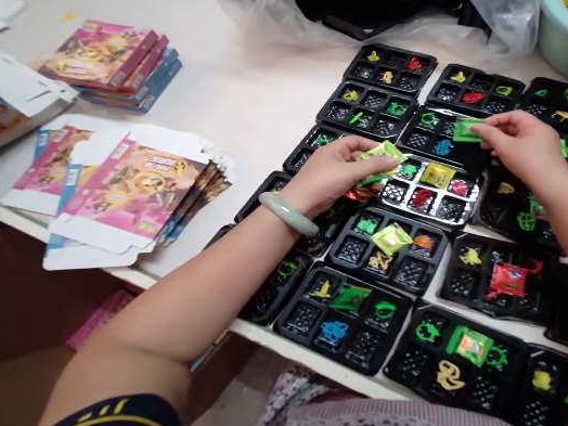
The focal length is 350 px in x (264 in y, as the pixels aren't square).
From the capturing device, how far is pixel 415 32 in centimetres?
42.6

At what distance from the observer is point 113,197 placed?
429 mm

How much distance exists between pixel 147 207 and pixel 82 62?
0.26 meters

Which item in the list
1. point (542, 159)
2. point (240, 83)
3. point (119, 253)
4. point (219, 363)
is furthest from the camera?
point (219, 363)

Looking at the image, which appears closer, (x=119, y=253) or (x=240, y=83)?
(x=119, y=253)

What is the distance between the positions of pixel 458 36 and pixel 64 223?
1.901 ft

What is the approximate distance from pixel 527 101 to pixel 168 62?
50.6 cm

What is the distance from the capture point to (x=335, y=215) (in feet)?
1.34

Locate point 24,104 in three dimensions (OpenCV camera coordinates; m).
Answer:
(-0.345, -0.197, 0.507)

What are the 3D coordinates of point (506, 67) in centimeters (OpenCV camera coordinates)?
(31.5, -26.9, 40.4)

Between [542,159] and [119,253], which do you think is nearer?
[542,159]

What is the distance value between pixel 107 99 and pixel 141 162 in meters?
0.17

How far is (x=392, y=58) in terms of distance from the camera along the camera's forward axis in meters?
0.44

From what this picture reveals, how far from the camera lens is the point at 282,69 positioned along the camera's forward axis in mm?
470

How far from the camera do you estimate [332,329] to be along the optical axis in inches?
15.04

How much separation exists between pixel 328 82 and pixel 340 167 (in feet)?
0.75

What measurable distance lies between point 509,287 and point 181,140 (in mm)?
423

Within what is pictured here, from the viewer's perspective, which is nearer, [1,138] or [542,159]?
[542,159]

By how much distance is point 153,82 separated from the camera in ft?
1.59

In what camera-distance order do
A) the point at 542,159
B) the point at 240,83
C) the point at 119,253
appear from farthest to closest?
1. the point at 240,83
2. the point at 119,253
3. the point at 542,159

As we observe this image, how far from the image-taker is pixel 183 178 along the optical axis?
1.363ft

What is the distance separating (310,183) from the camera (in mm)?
315

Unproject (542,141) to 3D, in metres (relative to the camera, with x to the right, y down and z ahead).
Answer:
(0.248, -0.087, 0.285)
